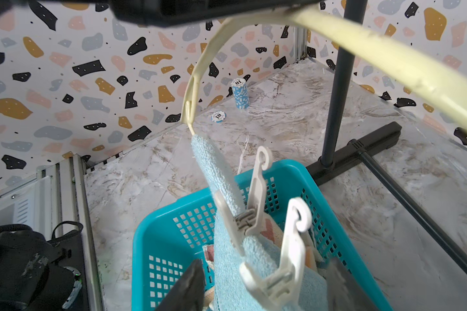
Distance from the fingertips to the teal basket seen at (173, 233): 0.29 m.
